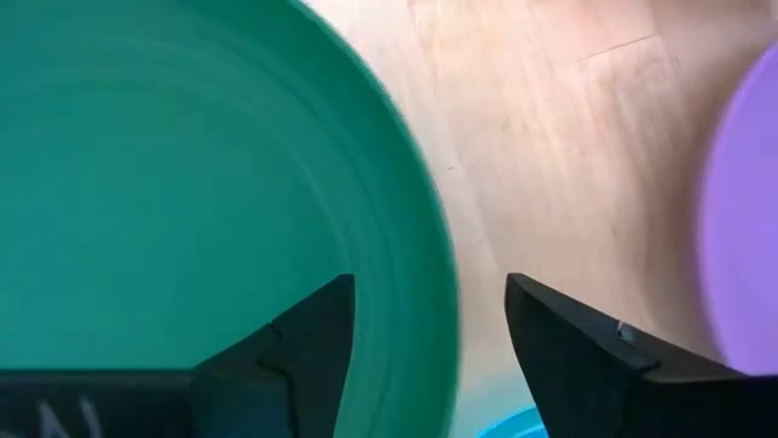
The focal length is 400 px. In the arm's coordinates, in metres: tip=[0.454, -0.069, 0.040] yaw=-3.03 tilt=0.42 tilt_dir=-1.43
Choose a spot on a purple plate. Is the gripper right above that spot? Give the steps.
Purple plate: pixel (742, 207)
Where the gripper would land: (420, 276)
Gap right in the image ≈ 0.125 m
Gap up in the image ≈ 0.027 m
Image right, in the arm's axes = (cos(yaw), sin(yaw)) = (cos(-3.03), sin(-3.03)) = (-0.994, -0.111)
Image up, in the arm's axes = (-sin(yaw), cos(yaw)) = (0.111, -0.994)
Move = gap right × image right + gap up × image up = 0.125 × (-0.994, -0.111) + 0.027 × (0.111, -0.994) = (-0.121, -0.041) m
Goal = tip + move = (0.454, -0.069) + (-0.121, -0.041) = (0.333, -0.110) m
Distance to move = √((-0.121)² + (-0.041)²) = 0.128 m
Lined up (within 0.02 m)? 0.128 ≥ 0.02, so no
